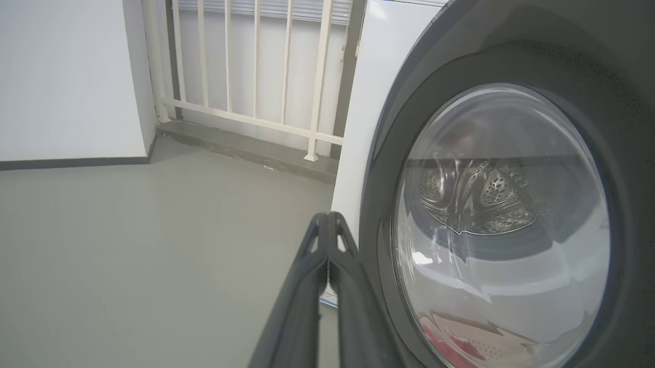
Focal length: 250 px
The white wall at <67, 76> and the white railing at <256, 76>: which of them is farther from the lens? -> white railing
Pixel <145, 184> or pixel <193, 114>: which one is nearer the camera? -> pixel <145, 184>
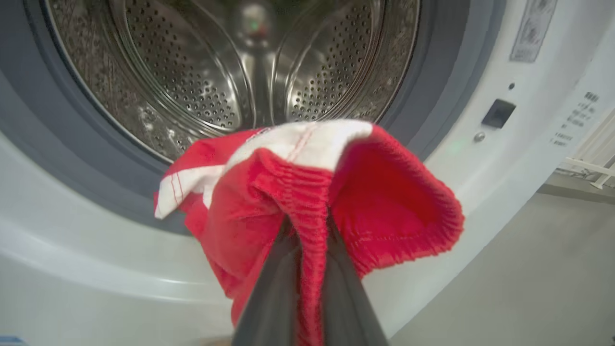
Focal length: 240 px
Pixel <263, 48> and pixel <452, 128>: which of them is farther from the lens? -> pixel <263, 48>
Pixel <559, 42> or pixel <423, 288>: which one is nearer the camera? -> pixel <559, 42>
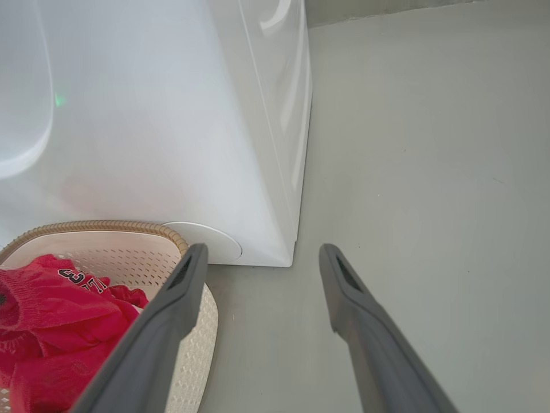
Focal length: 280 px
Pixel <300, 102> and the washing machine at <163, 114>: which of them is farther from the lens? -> pixel <300, 102>
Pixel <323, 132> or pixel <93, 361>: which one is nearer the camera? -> pixel <93, 361>
